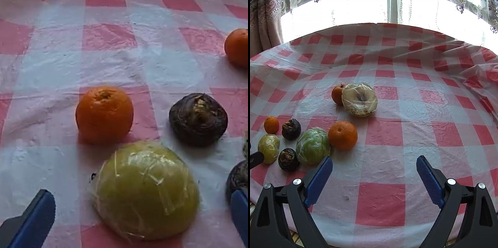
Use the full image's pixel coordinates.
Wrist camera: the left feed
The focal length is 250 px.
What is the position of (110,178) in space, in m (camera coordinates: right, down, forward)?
(-0.007, 0.029, 0.130)

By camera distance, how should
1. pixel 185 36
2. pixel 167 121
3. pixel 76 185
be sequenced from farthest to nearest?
pixel 185 36, pixel 167 121, pixel 76 185

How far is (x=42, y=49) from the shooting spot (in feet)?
0.781

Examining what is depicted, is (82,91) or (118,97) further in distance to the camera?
(82,91)

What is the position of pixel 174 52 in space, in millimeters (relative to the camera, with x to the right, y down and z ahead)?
(51, -74, 249)

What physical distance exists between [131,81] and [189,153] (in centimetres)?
8.2

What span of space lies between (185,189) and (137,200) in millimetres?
26

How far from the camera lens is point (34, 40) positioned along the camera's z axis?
0.248 m

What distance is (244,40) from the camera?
22.2cm

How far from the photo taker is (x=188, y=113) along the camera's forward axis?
0.165 meters

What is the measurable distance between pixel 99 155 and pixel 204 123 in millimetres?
74

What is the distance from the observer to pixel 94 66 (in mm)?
224

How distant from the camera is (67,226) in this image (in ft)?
0.435

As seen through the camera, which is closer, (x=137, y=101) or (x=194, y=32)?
(x=137, y=101)

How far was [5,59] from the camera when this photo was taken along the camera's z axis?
0.223 metres

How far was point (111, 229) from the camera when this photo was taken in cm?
13.2

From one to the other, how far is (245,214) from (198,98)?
9.9 cm
